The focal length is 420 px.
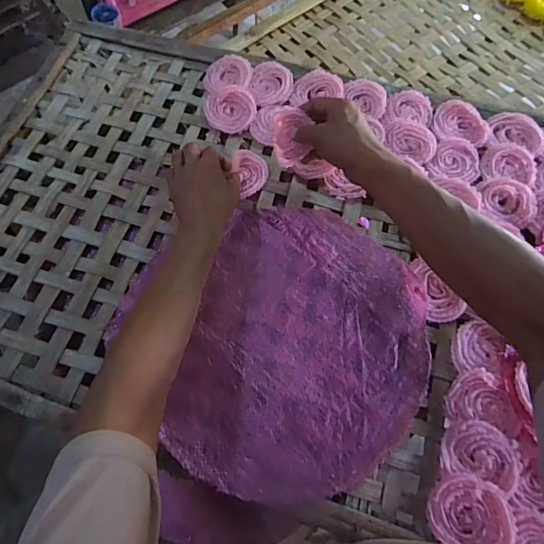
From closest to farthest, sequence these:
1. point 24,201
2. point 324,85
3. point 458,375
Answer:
point 458,375 < point 24,201 < point 324,85

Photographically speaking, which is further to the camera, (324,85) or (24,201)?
(324,85)

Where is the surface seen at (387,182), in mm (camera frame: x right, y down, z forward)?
(118, -93, 439)

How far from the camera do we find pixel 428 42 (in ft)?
2.335

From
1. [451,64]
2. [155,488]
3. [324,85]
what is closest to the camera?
[155,488]

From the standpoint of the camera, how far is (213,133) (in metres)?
0.609

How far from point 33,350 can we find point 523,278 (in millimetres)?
496

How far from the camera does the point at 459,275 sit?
415mm

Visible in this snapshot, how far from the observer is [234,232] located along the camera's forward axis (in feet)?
1.790

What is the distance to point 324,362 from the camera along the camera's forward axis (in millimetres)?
480

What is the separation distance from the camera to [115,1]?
0.923m

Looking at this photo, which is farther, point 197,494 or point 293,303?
point 293,303

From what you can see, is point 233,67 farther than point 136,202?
Yes

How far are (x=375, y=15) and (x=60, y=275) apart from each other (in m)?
0.667

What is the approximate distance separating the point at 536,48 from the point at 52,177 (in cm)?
80.2

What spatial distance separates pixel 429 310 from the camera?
507 mm

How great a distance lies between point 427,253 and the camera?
43.3 centimetres

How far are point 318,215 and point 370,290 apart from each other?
0.118m

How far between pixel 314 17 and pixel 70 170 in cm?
49.3

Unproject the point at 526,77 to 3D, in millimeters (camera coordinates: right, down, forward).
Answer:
(404, -313, 689)

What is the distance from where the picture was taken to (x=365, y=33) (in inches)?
27.89

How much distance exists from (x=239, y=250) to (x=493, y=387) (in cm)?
31.6

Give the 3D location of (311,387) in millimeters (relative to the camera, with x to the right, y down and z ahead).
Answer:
(41, 123, 466)
